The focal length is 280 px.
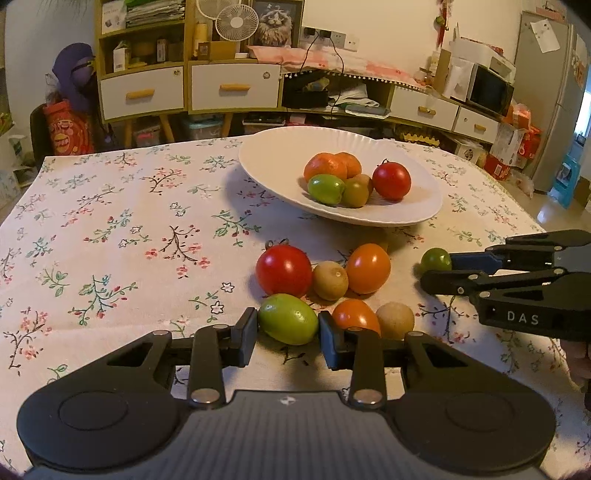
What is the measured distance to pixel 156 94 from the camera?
87.5cm

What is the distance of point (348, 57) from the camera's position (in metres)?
1.006

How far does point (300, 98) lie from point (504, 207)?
0.957m

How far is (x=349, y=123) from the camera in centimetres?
118.5

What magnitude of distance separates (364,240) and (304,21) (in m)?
1.347

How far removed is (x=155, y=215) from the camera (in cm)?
23.4

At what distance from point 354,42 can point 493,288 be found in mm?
1504

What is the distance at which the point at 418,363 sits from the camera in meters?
0.071

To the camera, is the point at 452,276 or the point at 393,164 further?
the point at 393,164

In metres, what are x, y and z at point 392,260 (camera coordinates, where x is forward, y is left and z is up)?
(0.219, -0.088, -0.007)

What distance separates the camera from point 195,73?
86.6 centimetres

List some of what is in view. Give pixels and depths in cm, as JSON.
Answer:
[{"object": "pale tan round fruit", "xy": [395, 319], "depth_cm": 15.3}, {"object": "orange tomato", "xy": [368, 268], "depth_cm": 18.0}, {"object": "light green oval fruit", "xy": [288, 318], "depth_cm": 14.1}, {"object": "small brownish fruit", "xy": [330, 280], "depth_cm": 17.7}, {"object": "red tomato", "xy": [283, 270], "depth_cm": 17.0}, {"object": "flowered tablecloth", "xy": [111, 229], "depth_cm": 21.7}]

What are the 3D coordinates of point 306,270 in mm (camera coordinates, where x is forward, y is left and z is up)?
(177, -13, -11)

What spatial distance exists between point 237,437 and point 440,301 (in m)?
0.192

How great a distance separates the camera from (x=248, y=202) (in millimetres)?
255

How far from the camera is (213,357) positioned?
0.081 metres

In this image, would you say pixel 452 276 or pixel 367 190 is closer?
pixel 452 276

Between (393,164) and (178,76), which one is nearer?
(393,164)
